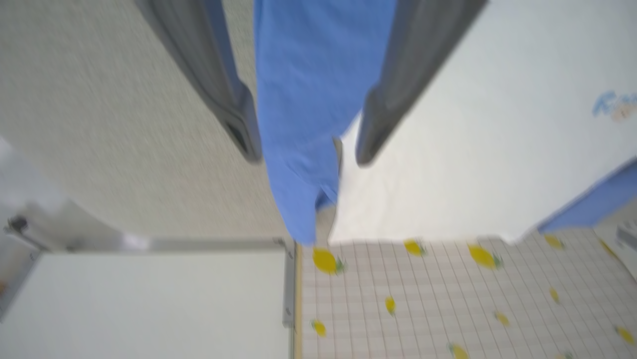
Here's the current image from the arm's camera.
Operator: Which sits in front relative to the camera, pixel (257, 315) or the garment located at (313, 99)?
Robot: the garment located at (313, 99)
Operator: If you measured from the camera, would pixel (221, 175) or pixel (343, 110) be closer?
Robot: pixel (343, 110)
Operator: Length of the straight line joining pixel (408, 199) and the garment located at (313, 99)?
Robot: 19.5 cm
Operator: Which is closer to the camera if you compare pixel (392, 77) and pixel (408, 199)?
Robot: pixel (392, 77)
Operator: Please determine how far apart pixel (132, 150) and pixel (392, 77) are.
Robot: 27.2 cm
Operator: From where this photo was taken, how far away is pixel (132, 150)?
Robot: 24.4 cm
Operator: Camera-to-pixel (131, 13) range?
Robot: 15.4 cm
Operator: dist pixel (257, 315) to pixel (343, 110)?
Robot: 94.3 cm
